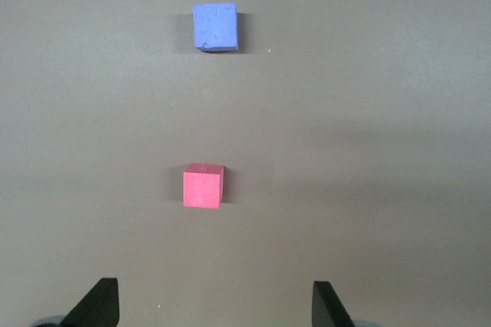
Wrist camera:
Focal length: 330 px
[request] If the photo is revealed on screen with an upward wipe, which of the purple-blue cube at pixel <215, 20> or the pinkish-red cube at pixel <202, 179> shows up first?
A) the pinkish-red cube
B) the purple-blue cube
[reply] A)
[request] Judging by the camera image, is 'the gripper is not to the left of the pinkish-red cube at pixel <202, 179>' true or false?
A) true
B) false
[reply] A)
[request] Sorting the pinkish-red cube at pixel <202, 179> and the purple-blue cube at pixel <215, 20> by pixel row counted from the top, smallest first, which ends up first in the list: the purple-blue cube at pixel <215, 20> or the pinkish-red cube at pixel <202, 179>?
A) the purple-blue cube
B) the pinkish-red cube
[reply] A)
